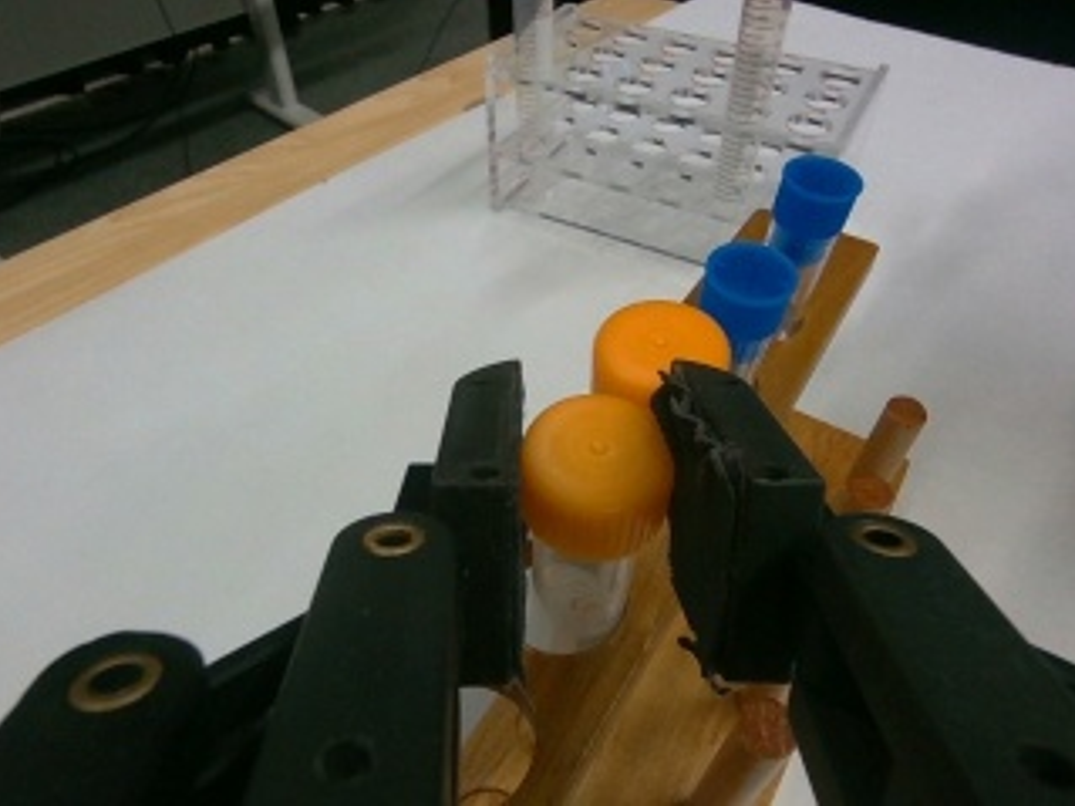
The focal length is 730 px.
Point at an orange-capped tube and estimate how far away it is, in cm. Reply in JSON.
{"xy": [658, 332], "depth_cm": 10.2}
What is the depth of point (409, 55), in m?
1.996
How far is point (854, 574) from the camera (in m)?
0.061
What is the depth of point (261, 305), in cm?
31.7
